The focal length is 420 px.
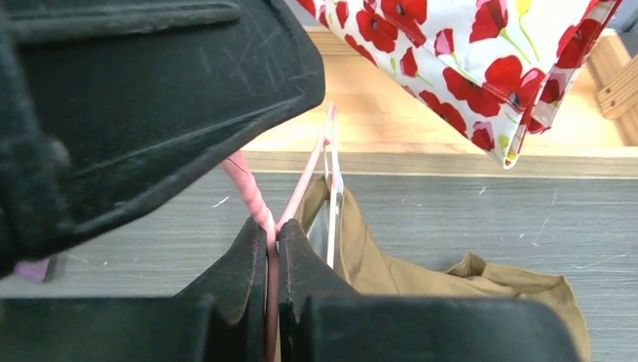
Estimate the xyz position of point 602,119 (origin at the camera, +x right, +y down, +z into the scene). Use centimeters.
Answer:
(40.6, -8.9, 64.0)

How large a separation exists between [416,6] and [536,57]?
0.104m

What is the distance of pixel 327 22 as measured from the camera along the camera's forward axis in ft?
1.623

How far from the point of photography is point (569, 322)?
1.574 ft

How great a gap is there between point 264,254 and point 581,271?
0.535 meters

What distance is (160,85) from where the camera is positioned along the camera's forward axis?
66 millimetres

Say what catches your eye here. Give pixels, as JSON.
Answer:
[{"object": "hanger", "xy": [302, 185]}]

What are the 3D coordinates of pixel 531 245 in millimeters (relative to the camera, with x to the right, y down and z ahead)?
(257, 78, 538)

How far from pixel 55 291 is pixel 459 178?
0.528 metres

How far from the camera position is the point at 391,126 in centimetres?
61.5

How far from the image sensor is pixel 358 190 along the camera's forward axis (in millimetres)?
564

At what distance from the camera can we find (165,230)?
519 mm

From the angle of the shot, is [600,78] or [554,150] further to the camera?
[600,78]

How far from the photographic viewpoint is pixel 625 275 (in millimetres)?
524

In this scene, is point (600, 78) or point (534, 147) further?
point (600, 78)

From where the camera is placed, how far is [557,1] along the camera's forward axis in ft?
0.836

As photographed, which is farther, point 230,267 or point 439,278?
point 439,278

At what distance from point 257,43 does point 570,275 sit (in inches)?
21.66
